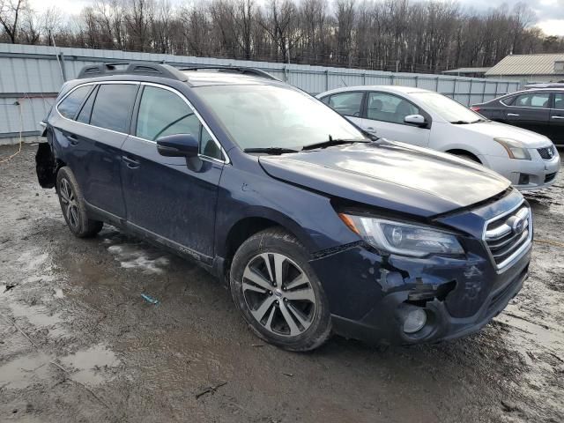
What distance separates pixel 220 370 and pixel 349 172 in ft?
4.77

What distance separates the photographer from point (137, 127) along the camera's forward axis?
3711mm

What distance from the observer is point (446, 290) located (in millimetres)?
2260

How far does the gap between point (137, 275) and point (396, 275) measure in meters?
2.58

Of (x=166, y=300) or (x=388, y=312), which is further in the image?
(x=166, y=300)

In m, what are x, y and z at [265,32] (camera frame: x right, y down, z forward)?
(-2.47, -27.14, 65.56)

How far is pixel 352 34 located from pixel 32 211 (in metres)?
76.8

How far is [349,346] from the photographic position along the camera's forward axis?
9.39 ft

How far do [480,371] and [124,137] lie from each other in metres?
3.24

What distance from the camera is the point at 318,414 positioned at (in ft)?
7.49

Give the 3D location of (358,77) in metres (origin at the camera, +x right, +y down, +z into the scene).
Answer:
(3.80, -6.65, 21.58)

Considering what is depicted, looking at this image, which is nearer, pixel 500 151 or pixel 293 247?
pixel 293 247

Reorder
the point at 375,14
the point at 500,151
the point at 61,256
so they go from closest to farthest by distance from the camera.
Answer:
the point at 61,256 → the point at 500,151 → the point at 375,14

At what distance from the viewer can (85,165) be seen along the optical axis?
4266 millimetres

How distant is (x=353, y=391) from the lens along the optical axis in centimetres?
245

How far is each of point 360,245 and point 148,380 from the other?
1.48m

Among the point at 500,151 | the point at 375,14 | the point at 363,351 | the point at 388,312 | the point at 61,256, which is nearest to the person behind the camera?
the point at 388,312

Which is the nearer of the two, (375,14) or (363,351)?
(363,351)

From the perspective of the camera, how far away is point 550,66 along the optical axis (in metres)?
61.1

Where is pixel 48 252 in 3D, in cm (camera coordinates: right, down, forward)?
(-243, 43, 451)

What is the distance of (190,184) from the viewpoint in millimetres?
3123

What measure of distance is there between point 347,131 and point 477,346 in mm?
1993

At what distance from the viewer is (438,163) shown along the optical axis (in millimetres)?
3146
